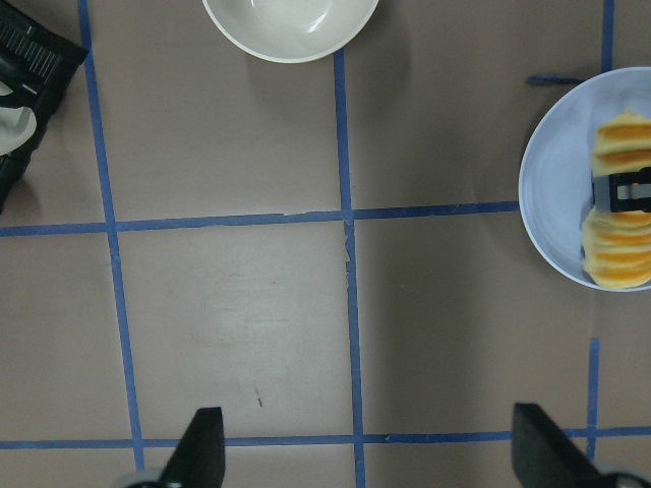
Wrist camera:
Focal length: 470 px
From the lens, point (96, 414) is about 51 cm away.
Point (369, 112) has a depth from the camera of 45 cm.
Subtracting the depth of point (521, 165) from that of point (67, 385) gives 9 cm.
Point (290, 159) appears at a camera distance of 46 cm.
